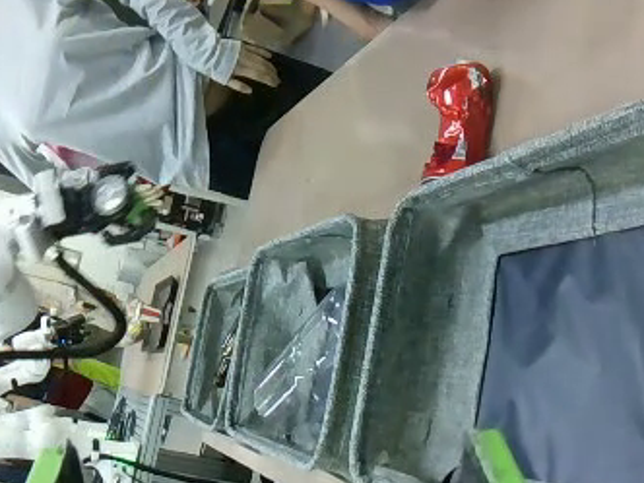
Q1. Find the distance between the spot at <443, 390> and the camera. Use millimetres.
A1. 527 millimetres.

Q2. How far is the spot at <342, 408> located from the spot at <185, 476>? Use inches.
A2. 80.4 inches.

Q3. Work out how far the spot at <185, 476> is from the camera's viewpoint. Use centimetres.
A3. 239.0 centimetres.

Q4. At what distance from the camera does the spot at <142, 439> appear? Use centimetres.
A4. 231.0 centimetres.

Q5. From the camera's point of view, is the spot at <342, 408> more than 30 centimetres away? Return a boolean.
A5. True

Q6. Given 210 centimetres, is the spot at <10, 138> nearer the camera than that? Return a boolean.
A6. True

